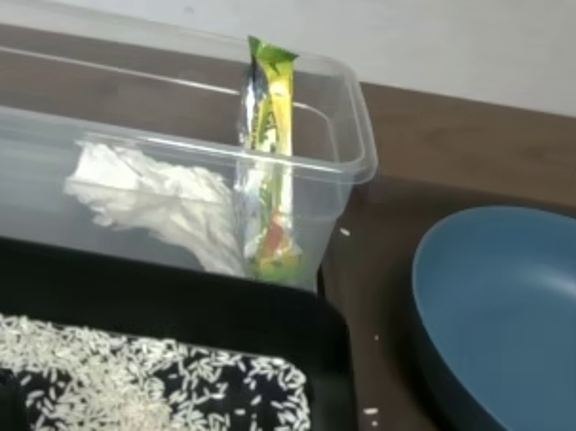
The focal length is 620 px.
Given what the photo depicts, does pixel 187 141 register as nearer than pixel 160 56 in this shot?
Yes

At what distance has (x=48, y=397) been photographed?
267mm

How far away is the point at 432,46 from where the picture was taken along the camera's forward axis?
61.2cm

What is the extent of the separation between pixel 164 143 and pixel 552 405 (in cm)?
23.8

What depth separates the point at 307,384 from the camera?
0.303 m

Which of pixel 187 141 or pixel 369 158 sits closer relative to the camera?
pixel 187 141

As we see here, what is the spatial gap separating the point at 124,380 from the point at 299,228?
0.340 ft

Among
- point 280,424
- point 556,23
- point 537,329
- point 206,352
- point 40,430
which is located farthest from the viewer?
point 556,23

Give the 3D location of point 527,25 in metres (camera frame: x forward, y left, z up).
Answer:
(0.608, -0.243, 0.193)

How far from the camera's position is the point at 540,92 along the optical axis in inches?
25.81

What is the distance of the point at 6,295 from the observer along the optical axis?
291mm

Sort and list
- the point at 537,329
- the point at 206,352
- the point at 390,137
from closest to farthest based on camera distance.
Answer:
the point at 206,352 → the point at 537,329 → the point at 390,137

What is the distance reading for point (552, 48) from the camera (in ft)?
2.052

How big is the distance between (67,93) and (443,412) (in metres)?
0.281

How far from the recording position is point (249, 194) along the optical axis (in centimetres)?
27.7

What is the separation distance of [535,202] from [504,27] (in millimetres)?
215

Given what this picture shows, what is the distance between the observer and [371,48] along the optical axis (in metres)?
0.605

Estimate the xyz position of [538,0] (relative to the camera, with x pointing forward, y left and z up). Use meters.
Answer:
(0.594, -0.250, 0.214)

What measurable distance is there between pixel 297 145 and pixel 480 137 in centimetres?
27.2

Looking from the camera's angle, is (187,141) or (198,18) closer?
(187,141)

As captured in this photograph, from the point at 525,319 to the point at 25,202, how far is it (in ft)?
0.925

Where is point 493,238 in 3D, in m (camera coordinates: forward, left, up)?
(0.375, -0.126, -0.014)

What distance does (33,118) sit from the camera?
0.252 meters
